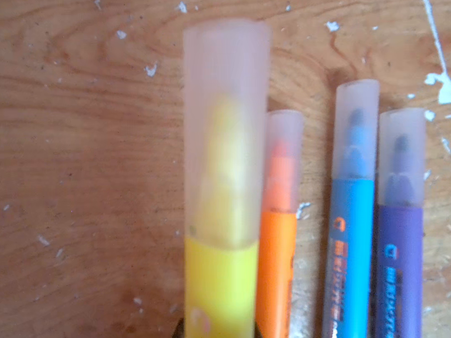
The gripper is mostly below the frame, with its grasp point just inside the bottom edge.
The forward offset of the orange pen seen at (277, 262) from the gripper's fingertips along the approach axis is 0.6 inches.
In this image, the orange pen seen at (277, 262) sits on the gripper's right.
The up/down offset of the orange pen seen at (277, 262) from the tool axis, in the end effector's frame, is 0.6 inches up.
